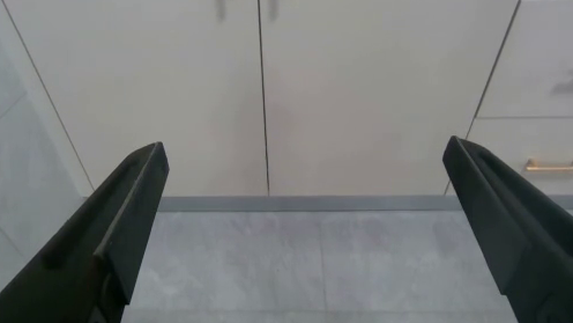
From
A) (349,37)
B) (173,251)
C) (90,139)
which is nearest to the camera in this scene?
(349,37)

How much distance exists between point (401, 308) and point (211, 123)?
0.555 meters

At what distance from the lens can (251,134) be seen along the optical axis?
2.459 feet

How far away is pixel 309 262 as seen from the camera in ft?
2.890

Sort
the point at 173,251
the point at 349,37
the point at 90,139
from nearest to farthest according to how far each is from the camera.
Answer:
the point at 349,37 → the point at 90,139 → the point at 173,251

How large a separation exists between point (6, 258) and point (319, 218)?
66.0cm

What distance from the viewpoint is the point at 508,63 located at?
0.648 metres

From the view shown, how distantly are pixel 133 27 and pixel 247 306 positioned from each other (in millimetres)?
589

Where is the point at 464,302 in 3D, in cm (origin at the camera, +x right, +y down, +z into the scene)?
(38.3, 30.3, 80.1)

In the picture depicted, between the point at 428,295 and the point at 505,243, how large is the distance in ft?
2.657

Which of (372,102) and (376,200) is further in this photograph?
(376,200)

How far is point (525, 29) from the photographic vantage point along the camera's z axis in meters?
0.608

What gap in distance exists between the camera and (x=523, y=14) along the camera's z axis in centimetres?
59.0

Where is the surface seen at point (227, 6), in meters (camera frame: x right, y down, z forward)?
(-0.091, -0.237, 0.573)

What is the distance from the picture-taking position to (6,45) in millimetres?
609

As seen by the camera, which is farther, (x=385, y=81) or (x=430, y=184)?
(x=430, y=184)

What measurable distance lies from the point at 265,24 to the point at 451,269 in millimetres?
671

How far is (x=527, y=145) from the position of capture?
781mm

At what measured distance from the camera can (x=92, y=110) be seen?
701mm

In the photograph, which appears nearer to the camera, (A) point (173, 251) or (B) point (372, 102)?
(B) point (372, 102)

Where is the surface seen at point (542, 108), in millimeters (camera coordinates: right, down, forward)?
(485, -101, 715)

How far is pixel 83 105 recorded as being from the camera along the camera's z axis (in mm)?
695

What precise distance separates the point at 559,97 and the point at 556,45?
11.8 centimetres
